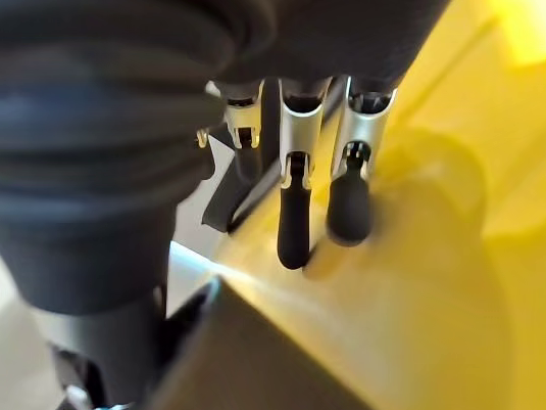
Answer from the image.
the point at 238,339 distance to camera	3 inches
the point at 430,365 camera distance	4 inches
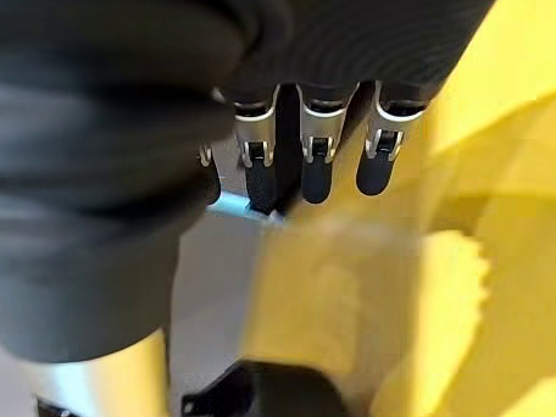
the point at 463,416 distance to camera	6 inches
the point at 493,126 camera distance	7 inches
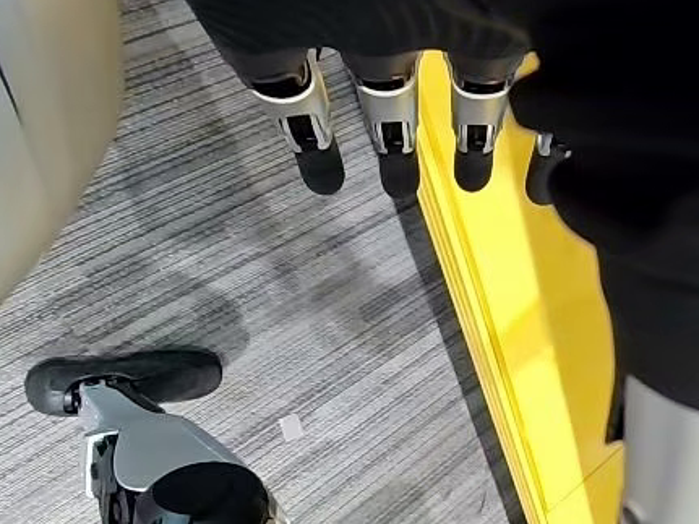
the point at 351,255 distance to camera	28 inches
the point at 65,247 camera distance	24 inches
